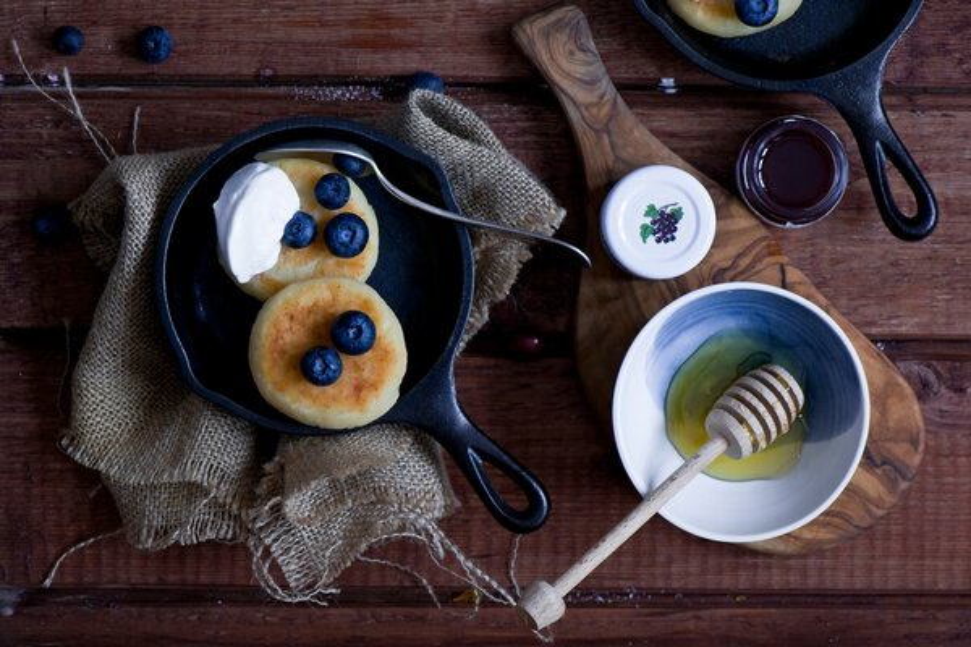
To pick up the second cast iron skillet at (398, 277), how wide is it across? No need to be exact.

15cm

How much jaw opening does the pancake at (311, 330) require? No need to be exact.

7cm

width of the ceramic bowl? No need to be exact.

12cm

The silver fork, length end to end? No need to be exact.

16cm

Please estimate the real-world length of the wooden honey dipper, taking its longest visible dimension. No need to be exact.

16cm

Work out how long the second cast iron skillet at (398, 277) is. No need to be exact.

22cm

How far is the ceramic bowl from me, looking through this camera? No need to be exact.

87cm

